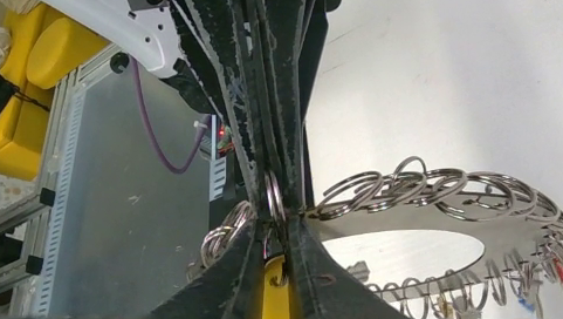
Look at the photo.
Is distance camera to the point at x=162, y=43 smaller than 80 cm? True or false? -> True.
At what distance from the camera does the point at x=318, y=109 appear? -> 58.4 cm.
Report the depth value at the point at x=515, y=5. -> 48.2 cm.
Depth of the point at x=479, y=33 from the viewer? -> 49.5 cm.
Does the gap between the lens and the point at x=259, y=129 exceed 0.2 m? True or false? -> False.
